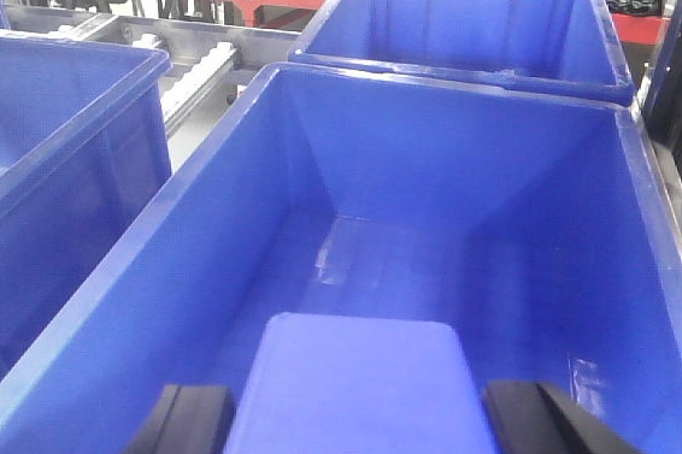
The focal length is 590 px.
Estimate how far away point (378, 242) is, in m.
0.653
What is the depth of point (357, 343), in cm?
10.4
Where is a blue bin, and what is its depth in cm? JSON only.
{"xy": [498, 214], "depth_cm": 64.4}
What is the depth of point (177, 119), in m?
0.876
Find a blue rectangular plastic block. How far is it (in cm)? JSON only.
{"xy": [524, 41], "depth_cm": 101.3}
